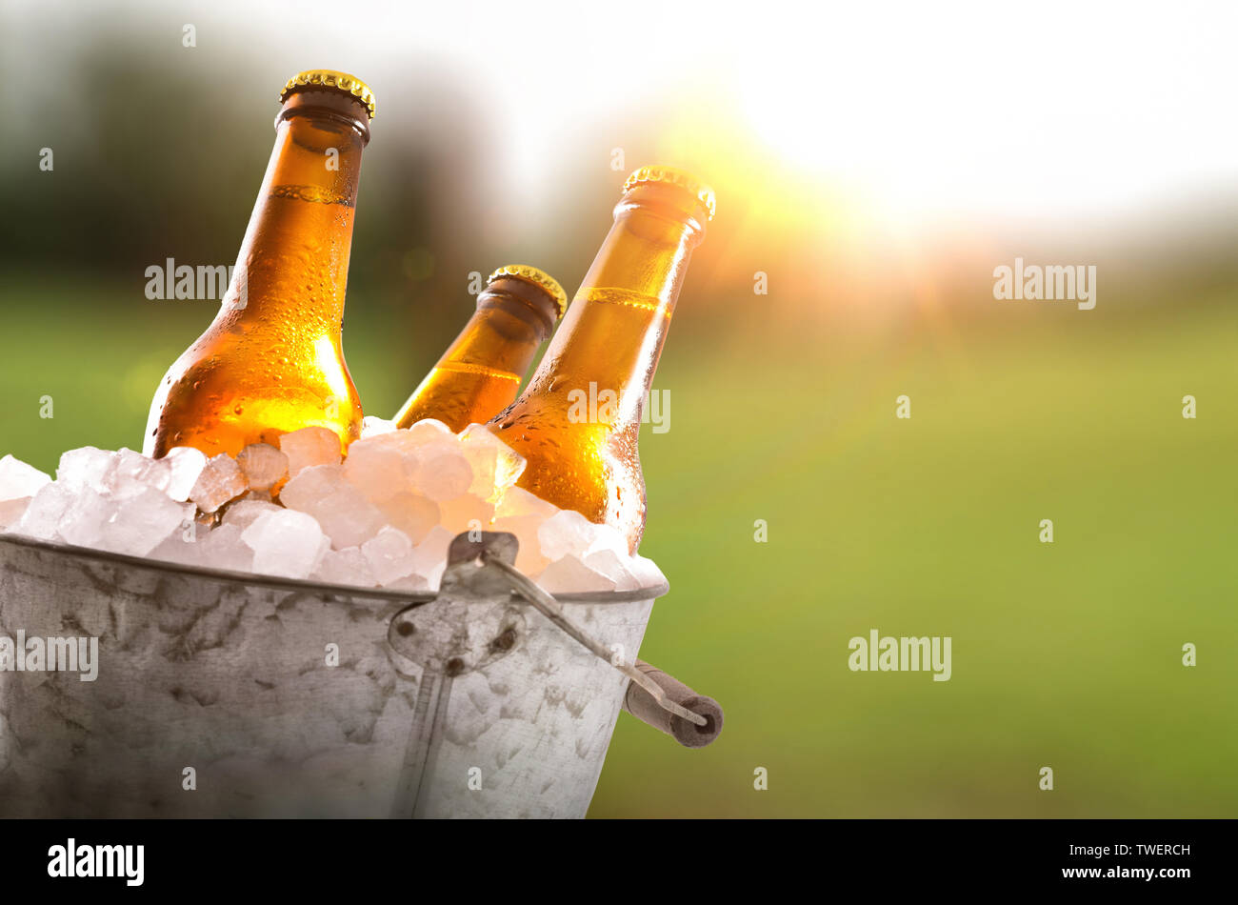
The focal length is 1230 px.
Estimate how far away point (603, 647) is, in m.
0.34
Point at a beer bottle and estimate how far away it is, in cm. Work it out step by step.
Pixel: (280, 292)
Edges: (231, 452), (347, 77)
Span in the image = √((347 - 231)² + (452 - 77)²) = 393 px
Physical span ≈ 12.9 cm
Depth = focal length · physical span / span in the image = 1230 · 12.9 / 393 = 40.4 cm
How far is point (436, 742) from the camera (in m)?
0.33
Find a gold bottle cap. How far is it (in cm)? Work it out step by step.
Pixel: (330, 85)
Edges: (289, 79), (372, 91)
Span in the image = √((372 - 289)² + (91 - 79)²) = 84 px
Physical span ≈ 2.8 cm
Depth = focal length · physical span / span in the image = 1230 · 2.8 / 84 = 41.0 cm
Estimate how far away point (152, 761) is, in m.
0.32
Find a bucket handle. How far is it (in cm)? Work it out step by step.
Pixel: (642, 677)
Edges: (481, 551), (713, 739)
Span in the image = √((713 - 481)² + (739 - 551)²) = 299 px
Physical span ≈ 9.1 cm
Depth = focal length · physical span / span in the image = 1230 · 9.1 / 299 = 37.4 cm
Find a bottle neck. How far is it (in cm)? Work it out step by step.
Pixel: (624, 305)
Edges: (587, 396), (676, 191)
Span in the image = √((676 - 587)² + (396 - 191)²) = 223 px
Physical span ≈ 7.8 cm
Depth = focal length · physical span / span in the image = 1230 · 7.8 / 223 = 43.0 cm
